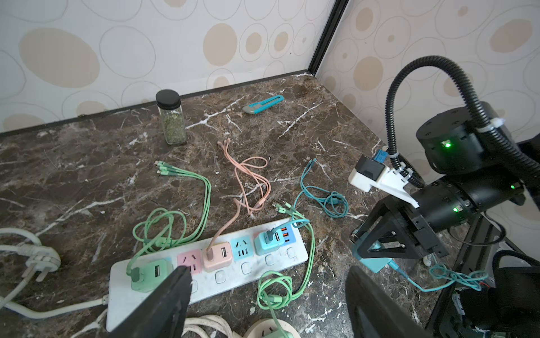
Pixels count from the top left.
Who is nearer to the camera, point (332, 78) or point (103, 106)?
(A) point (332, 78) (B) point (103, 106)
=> B
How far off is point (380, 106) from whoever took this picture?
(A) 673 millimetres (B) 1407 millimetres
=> A
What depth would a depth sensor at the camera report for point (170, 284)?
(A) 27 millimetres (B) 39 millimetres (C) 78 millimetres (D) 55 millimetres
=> C
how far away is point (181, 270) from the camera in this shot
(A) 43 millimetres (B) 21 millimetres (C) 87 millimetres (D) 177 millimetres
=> C
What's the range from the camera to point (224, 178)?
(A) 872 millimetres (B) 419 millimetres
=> B
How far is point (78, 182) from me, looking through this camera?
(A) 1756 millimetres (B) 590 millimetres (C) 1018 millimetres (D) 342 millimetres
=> D
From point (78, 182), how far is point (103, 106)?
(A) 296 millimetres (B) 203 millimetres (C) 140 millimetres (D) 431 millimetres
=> B
